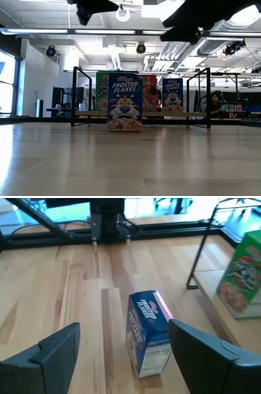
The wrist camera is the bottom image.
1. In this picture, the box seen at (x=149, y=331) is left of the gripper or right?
right
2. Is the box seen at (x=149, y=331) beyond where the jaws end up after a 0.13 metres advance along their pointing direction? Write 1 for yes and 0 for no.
0
